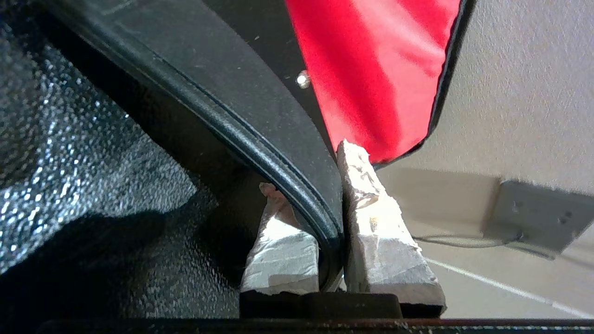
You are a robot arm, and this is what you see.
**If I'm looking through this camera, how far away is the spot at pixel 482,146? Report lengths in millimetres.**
308

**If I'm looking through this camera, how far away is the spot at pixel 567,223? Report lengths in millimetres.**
347

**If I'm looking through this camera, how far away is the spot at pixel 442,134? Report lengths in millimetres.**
320

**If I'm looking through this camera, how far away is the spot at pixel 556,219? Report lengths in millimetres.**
349

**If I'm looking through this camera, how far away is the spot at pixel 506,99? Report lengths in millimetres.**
252

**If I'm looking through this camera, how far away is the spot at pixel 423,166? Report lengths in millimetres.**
380

